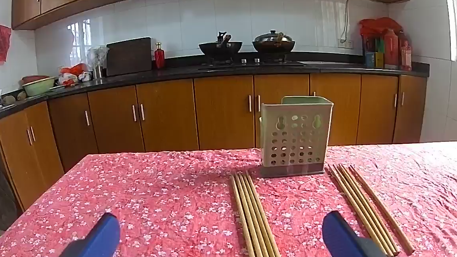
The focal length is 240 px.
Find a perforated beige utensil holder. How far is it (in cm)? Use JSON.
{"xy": [295, 126], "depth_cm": 41.9}
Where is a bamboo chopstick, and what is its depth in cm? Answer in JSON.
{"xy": [239, 208], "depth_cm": 36.3}
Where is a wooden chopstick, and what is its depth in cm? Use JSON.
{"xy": [407, 245], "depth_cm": 23.9}
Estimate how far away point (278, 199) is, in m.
0.387
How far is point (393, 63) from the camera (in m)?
1.601
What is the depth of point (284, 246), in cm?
28.6
